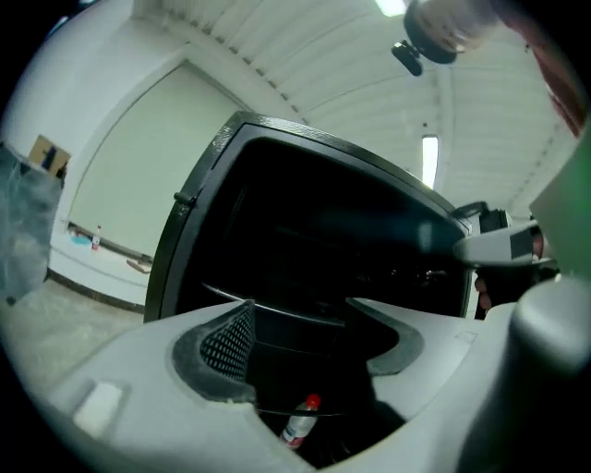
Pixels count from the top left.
How far away does the spot at pixel (377, 163) sit from the point where this was shot? Answer in centimetres. Format: JSON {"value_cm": 12.7}
Looking at this photo, what's the depth of the spot at pixel (206, 171)? Answer in centimetres. Format: JSON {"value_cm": 10.2}
Report the depth value at the spot at pixel (259, 107). Answer in centimetres. Format: JSON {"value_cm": 144.0}
the depth at the spot at pixel (335, 120)? Answer in centimetres. Format: JSON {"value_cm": 159.9}
